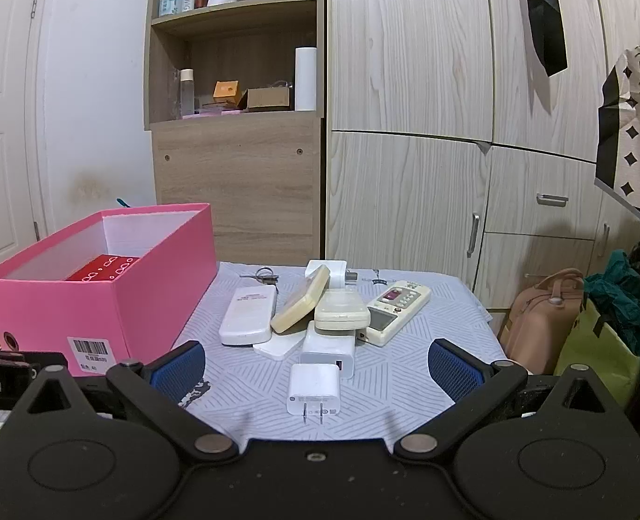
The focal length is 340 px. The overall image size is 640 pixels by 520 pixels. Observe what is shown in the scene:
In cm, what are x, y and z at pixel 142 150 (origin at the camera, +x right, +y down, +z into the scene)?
(-69.1, -42.9, 117.2)

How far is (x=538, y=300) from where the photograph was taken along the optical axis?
723 millimetres

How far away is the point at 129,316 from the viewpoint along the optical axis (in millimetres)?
246

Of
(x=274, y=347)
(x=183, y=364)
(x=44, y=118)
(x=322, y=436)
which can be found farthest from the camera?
(x=44, y=118)

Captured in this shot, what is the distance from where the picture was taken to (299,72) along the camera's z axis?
78.8 cm

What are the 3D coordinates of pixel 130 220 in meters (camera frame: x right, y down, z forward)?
(-0.300, -0.063, 0.487)

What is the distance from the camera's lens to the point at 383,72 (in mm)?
668

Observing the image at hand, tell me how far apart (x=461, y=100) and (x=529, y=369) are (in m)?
0.661

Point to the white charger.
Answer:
[314,388]

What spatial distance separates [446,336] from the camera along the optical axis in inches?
13.71

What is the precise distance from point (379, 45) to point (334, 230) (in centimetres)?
44.2

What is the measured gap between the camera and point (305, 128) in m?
0.751

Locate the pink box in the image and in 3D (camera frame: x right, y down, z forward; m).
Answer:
(101,296), at (-0.166, 0.027, 0.225)

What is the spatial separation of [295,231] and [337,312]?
547mm

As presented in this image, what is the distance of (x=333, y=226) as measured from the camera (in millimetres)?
798

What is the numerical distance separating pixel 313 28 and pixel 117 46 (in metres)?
0.821

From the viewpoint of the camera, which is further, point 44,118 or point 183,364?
point 44,118

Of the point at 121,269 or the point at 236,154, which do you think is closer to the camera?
the point at 121,269

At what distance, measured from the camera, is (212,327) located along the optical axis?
1.203 ft
